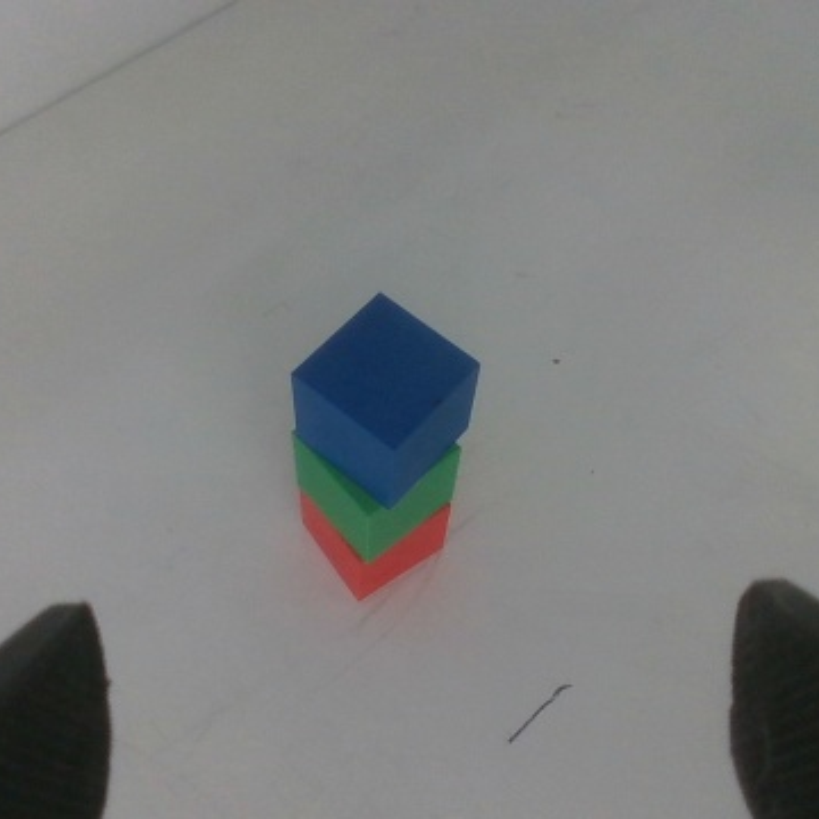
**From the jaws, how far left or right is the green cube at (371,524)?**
Left: 1.2 centimeters

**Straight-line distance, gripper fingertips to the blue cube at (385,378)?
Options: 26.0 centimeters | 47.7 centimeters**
26.0 centimeters

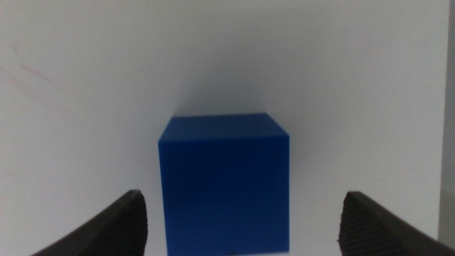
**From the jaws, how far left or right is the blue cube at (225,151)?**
Left: 0.8 centimeters

